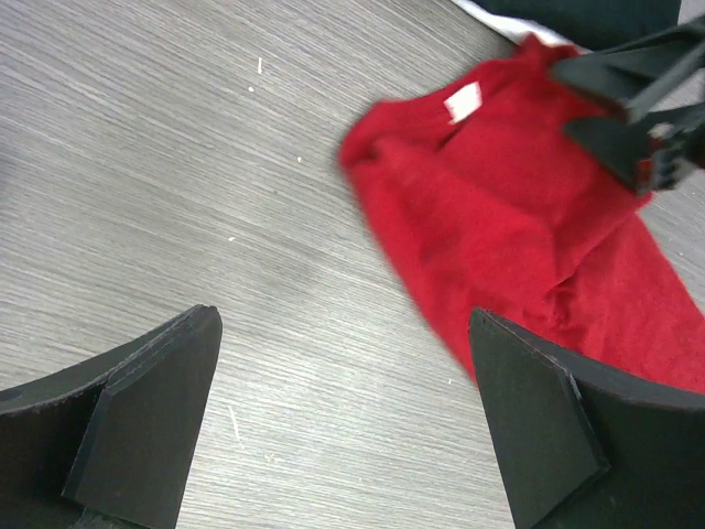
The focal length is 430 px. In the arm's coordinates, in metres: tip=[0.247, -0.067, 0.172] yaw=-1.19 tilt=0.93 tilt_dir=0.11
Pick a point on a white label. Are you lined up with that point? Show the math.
White label: at (466, 99)
Where the gripper would land if lowered vertically: (267, 294)
Offset right in the image ≈ 0.153 m
Offset up in the image ≈ 0.151 m
Image right, in the arm's axes = (cos(yaw), sin(yaw)) = (cos(-1.19), sin(-1.19)) = (0.372, -0.928)
Image up, in the arm's axes = (-sin(yaw), cos(yaw)) = (0.928, 0.372)
Move = offset right × image right + offset up × image up = 0.153 × (0.372, -0.928) + 0.151 × (0.928, 0.372) = (0.197, -0.086) m
Target = tip + move = (0.247, -0.067) + (0.197, -0.086) = (0.444, -0.153) m
Length of the move = √(0.197² + (-0.086)²) = 0.215 m
Lined up (within 0.02 m)? 0.215 ≥ 0.02, so no
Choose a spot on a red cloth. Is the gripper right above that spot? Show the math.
Red cloth: at (492, 215)
Where the gripper would land if lowered vertically: (267, 294)
Offset right in the image ≈ 0.172 m
Offset up in the image ≈ 0.059 m
Image right, in the arm's axes = (cos(yaw), sin(yaw)) = (cos(-1.19), sin(-1.19)) = (0.372, -0.928)
Image up, in the arm's axes = (-sin(yaw), cos(yaw)) = (0.928, 0.372)
Move = offset right × image right + offset up × image up = 0.172 × (0.372, -0.928) + 0.059 × (0.928, 0.372) = (0.119, -0.138) m
Target = tip + move = (0.247, -0.067) + (0.119, -0.138) = (0.366, -0.205) m
Length of the move = √(0.119² + (-0.138)²) = 0.182 m
Lined up (within 0.02 m)? 0.182 ≥ 0.02, so no
